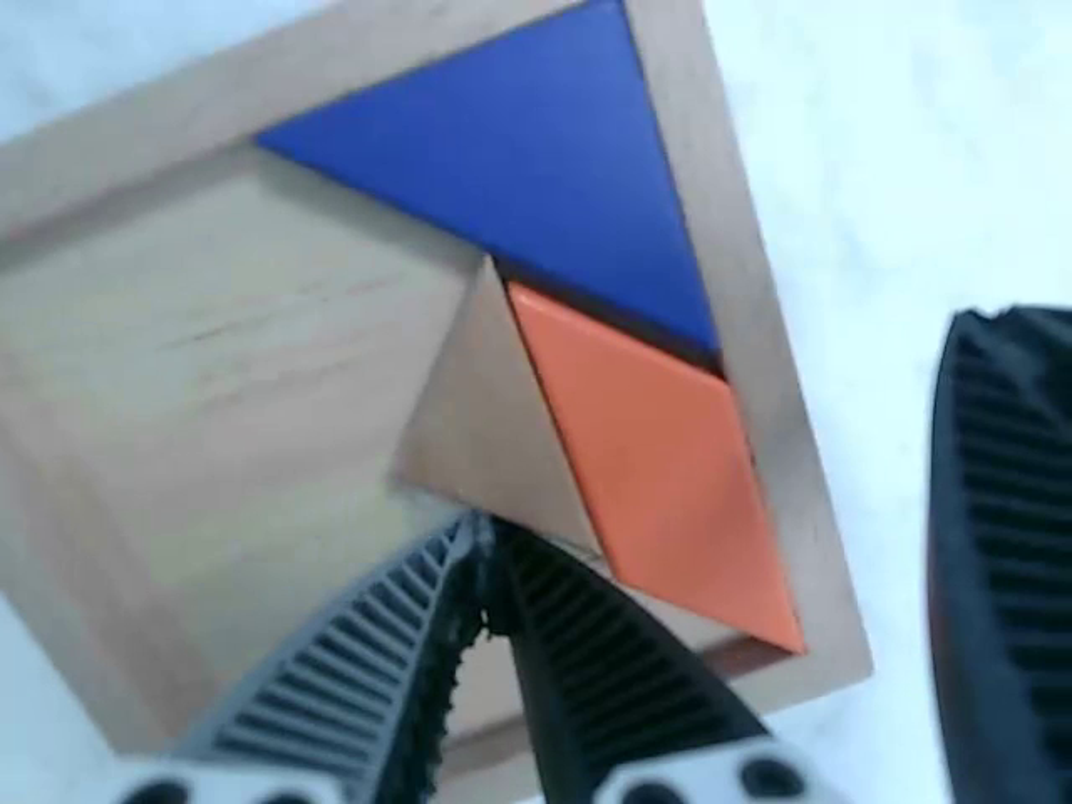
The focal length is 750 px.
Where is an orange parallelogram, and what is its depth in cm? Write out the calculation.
Location: (662, 469)
Opposite edges: (581, 495), (745, 435)
Size in the image = sqrt((745 - 581)**2 + (495 - 435)**2) = 175 px
Actual size ~ 2.5 cm
Depth = focal length * actual size / size in the image = 750 * 2.5 / 175 = 10.7 cm
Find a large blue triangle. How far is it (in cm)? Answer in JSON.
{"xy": [536, 151], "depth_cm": 9.6}
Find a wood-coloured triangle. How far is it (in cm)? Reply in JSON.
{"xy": [486, 434], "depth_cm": 10.6}
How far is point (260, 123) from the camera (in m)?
0.096
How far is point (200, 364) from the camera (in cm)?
11.0
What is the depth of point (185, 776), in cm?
6.9
